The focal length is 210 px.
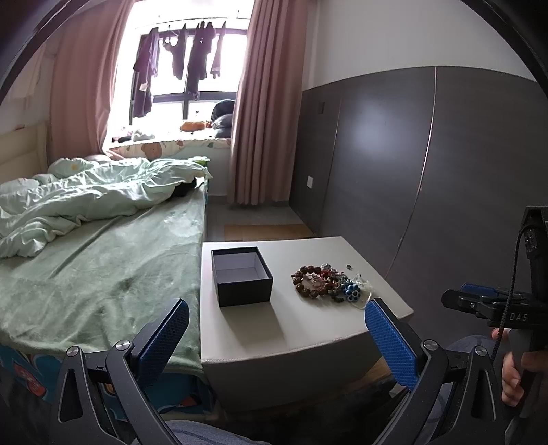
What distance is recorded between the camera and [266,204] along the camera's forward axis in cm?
207.8

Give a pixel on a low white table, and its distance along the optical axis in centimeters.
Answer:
[295,328], 34.0 centimeters

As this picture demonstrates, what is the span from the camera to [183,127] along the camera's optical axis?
200.8 cm

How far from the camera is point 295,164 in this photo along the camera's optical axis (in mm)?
1870

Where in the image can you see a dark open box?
[241,276]

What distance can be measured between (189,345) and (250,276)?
8.05 inches

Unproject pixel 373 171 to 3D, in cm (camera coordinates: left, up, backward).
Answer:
(-48.3, 33.0, -93.2)

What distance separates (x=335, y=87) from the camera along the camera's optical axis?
111.2cm

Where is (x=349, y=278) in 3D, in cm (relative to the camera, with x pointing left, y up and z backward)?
(-17.7, -9.6, -48.0)

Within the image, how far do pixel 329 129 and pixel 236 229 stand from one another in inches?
39.01

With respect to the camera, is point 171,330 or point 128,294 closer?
point 171,330

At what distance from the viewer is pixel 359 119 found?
963 millimetres

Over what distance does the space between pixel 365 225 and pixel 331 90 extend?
966 mm

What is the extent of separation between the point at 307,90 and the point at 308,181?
854mm

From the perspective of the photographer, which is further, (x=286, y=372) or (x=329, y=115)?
(x=329, y=115)

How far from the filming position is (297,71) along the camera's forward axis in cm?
142.3

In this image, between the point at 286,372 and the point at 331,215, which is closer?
the point at 286,372

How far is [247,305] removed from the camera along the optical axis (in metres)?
0.378

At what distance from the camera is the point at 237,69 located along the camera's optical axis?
1902 millimetres

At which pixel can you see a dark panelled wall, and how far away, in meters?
(427, 170), 0.619 meters
